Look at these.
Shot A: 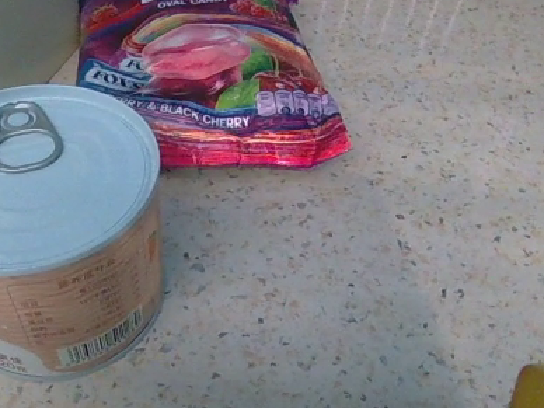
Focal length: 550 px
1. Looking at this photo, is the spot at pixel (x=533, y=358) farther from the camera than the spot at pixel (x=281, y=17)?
No.
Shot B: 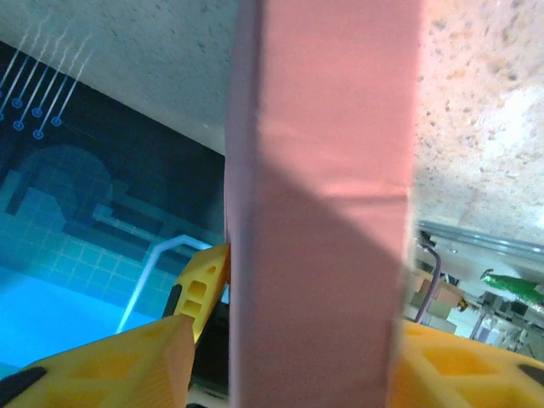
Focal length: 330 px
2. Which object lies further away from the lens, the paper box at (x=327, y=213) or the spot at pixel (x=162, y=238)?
The spot at pixel (x=162, y=238).
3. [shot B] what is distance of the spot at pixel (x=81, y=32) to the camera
0.257 m.
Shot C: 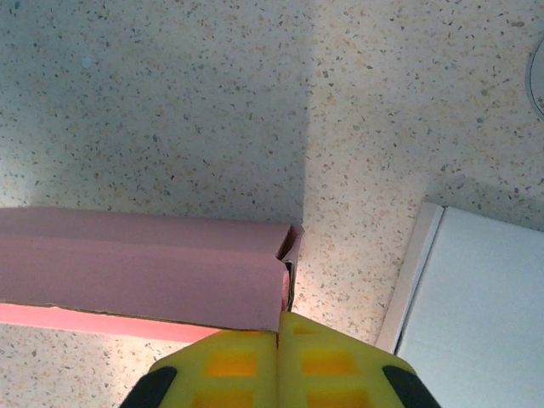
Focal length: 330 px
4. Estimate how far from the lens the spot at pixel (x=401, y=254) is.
0.222 m.
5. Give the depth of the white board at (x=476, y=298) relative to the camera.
0.189 m.
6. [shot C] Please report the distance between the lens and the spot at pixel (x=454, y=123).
0.212 m.
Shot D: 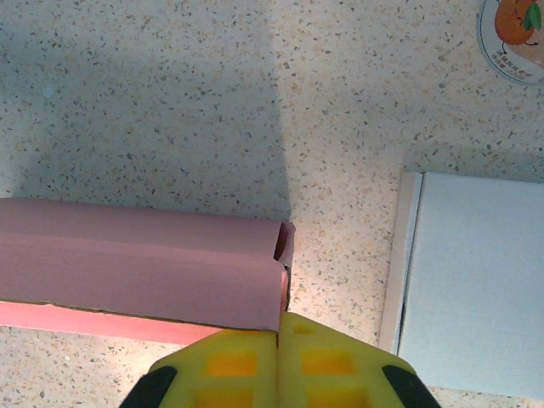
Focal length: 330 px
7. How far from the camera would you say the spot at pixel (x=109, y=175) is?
0.232 m.
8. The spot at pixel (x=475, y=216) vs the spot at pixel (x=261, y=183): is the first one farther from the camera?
No.
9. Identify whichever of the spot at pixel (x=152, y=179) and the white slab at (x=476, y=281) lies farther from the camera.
The spot at pixel (x=152, y=179).
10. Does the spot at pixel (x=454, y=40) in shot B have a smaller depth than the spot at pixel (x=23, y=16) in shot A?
Yes.
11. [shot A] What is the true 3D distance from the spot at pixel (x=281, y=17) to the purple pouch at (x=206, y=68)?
0.061 m.
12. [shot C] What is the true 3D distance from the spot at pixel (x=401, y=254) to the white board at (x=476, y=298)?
0.050 m.
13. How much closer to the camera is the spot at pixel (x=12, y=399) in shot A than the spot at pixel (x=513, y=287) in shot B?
0.189 m.
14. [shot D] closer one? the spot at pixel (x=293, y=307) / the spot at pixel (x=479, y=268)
The spot at pixel (x=479, y=268).
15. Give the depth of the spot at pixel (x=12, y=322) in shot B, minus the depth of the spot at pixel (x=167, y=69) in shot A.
0.441 m.
